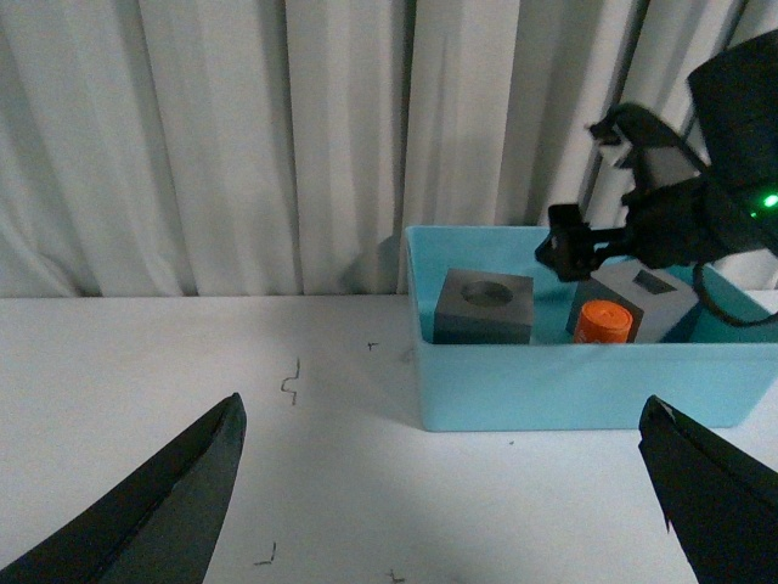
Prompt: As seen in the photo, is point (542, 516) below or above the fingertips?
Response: In the photo, point (542, 516) is below the fingertips.

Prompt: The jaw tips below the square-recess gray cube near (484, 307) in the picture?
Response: Yes.

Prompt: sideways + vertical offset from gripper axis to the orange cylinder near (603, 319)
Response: The alignment correction needed for the orange cylinder near (603, 319) in the tool frame is 19.1 centimetres to the right and 17.1 centimetres down.

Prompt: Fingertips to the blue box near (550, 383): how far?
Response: My estimate: 32.7 centimetres.

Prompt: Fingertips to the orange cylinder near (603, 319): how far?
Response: My estimate: 39.6 centimetres.

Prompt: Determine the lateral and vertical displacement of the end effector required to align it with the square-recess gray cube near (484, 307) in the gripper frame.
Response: It's 8.2 centimetres to the right and 16.6 centimetres down.

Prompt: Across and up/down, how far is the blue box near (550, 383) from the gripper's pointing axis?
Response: In the gripper's own frame, pointing the fingers straight at the blue box near (550, 383) calls for a shift of 12.5 centimetres to the right and 19.2 centimetres down.

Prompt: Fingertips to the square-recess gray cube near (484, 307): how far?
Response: My estimate: 36.5 centimetres.

